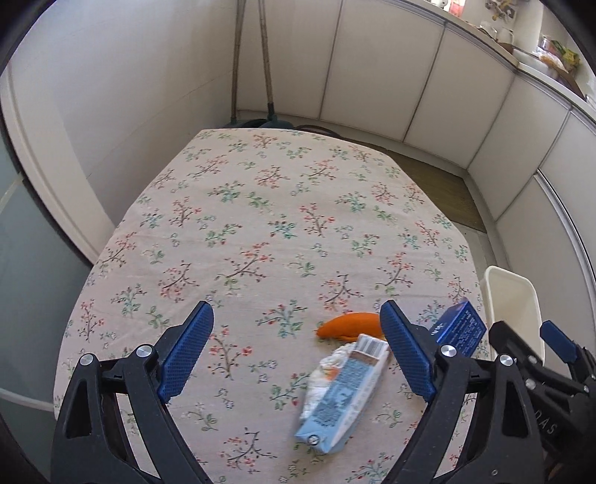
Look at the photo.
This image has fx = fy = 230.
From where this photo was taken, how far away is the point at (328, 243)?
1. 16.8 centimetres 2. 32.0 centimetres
2
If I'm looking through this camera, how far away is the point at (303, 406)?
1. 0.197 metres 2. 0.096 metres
1
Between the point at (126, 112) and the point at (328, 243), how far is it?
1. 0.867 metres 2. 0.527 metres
2
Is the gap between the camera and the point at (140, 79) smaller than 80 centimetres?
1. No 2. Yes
2
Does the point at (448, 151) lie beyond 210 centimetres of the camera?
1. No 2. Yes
1
